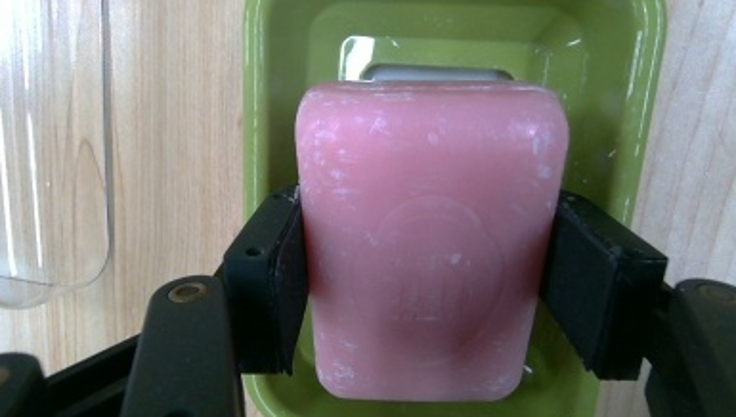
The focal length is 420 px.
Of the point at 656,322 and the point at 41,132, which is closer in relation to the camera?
the point at 656,322

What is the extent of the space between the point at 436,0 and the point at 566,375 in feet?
0.35

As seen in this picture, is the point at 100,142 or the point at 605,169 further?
the point at 100,142

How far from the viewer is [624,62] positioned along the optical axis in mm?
88

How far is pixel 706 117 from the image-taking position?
0.372ft

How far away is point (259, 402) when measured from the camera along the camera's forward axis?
113 mm

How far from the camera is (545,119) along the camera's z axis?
0.07m

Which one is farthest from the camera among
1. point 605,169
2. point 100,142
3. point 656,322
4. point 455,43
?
point 100,142

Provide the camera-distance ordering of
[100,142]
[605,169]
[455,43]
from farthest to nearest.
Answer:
[100,142]
[455,43]
[605,169]

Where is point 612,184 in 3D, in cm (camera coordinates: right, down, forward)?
(5.5, -0.5, 9.2)

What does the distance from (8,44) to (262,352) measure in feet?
0.51

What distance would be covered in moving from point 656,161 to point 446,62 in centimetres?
6.8

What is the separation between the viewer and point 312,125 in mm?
66

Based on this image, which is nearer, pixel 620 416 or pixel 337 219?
pixel 337 219

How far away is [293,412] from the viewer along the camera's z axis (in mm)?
116

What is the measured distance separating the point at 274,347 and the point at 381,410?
2.18 inches

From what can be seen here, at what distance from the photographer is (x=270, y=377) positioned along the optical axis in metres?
0.12

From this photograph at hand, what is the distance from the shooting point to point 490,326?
0.08 m

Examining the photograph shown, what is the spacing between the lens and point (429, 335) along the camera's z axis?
0.08 m

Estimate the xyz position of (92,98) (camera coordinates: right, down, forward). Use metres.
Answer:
(-0.095, -0.038, 0.146)

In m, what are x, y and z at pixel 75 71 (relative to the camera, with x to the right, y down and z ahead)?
(-0.100, -0.047, 0.145)

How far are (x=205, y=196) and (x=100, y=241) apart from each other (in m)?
0.05

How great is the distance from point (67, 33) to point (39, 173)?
0.05 meters
